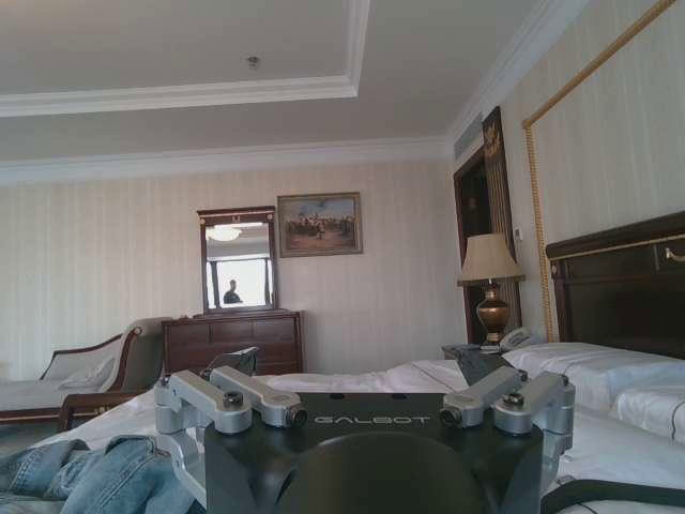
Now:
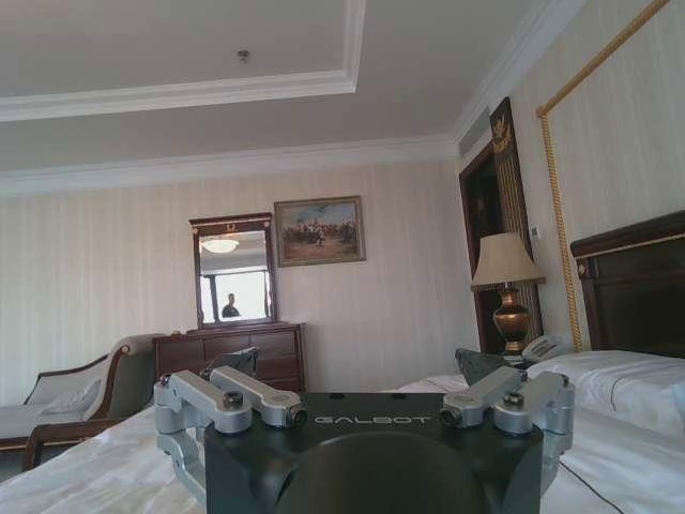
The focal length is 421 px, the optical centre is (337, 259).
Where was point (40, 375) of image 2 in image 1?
[55, 353]
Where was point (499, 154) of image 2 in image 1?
[489, 159]
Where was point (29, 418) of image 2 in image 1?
[47, 392]
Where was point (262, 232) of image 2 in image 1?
[266, 224]
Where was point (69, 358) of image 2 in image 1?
[82, 337]
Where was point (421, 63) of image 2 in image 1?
[418, 72]
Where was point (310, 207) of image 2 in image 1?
[312, 201]
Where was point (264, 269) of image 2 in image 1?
[266, 257]
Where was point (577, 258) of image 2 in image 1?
[551, 259]
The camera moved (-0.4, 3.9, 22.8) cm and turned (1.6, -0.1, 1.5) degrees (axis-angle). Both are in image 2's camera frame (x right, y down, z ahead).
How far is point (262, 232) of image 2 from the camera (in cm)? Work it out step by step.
Same point in image 1: (266, 224)
Lens distortion: small
Without the rotation = (266, 224) rotated by (-1.6, 0.1, -1.5) degrees = (266, 238)
Disparity in y = 238 − 232 = 6 px, too small to triangulate
Estimated depth ≈ 373.0 cm
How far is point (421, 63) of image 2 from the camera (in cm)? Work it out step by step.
Same point in image 1: (418, 72)
Lens distortion: small
Without the rotation = (418, 72) rotated by (-1.6, 0.1, -1.5) degrees = (413, 84)
Disparity in y = 84 − 63 = 21 px
Pixels from centre = 84 − 259 = -175 px
Depth = (focal length × move down − pixels from centre × move ahead) ÷ disparity = (421 × 3.9 − (-175) × 22.8) ÷ 21 = (1641.9 − (-3990)) ÷ 21 = 5631.9 ÷ 21 = 268.2 cm
